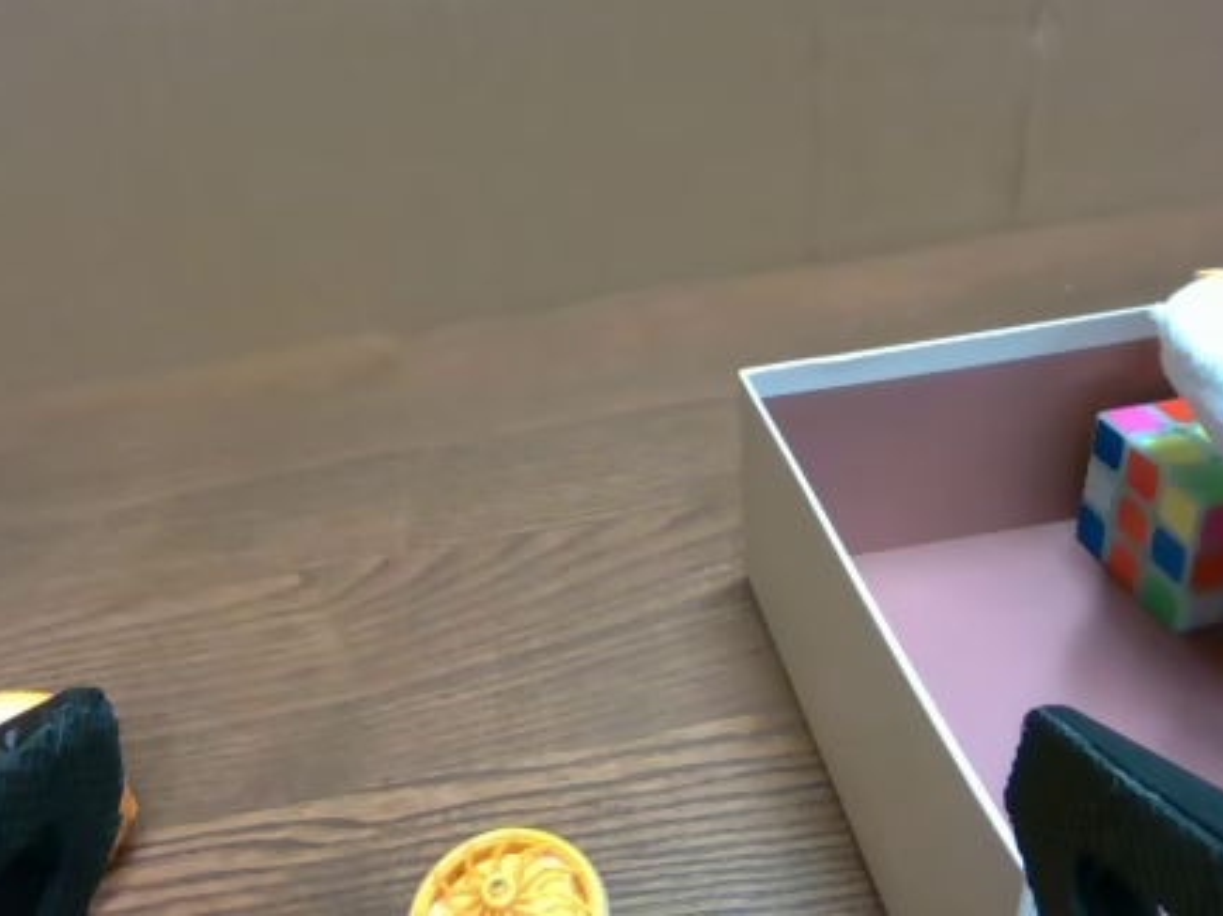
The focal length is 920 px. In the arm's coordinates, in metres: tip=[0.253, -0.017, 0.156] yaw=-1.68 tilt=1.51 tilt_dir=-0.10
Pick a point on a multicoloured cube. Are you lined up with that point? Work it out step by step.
Multicoloured cube: pixel (1193, 514)
Where the gripper would land if lowered straight down: below the picture
Offset right in the picture: about 0.185 m
Offset up in the picture: about 0.168 m
Picture right, in the arm's axes = (cos(yaw), sin(yaw)) = (cos(-1.68), sin(-1.68)) = (-0.109, -0.994)
Picture up, in the arm's axes = (-sin(yaw), cos(yaw)) = (0.994, -0.109)
Move = offset right * picture right + offset up * picture up = 0.185 * (-0.109, -0.994) + 0.168 * (0.994, -0.109) = (0.147, -0.202) m
New position = tip + move = (0.253, -0.017) + (0.147, -0.202) = (0.400, -0.219) m
Length of the move = sqrt(0.147^2 + (-0.202)^2) = 0.250 m
Lined up (within 0.02 m)? 0.250 >= 0.02, so no
